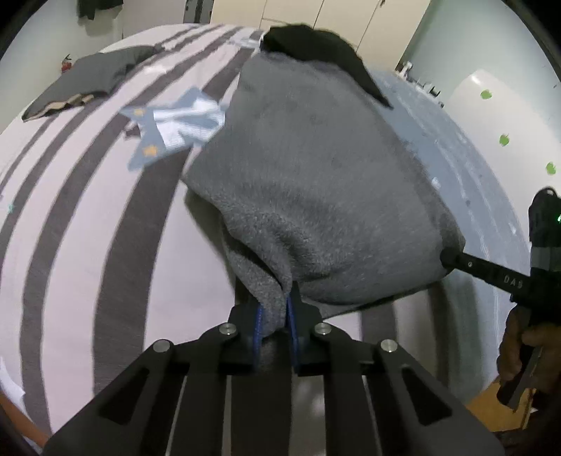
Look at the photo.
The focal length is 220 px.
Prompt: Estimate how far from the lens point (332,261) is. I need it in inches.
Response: Its depth is about 5.3 inches.

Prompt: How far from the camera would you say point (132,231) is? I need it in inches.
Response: 5.6 inches.

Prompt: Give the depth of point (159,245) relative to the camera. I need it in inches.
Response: The depth is 5.7 inches.

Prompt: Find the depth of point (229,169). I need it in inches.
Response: Roughly 6.2 inches.

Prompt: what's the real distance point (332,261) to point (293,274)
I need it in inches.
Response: I get 1.1 inches.

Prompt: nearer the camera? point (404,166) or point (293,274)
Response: That's point (293,274).

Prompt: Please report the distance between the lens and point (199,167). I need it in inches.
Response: Depth: 6.2 inches.

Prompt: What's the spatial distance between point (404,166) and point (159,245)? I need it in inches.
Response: That's roughly 11.5 inches.

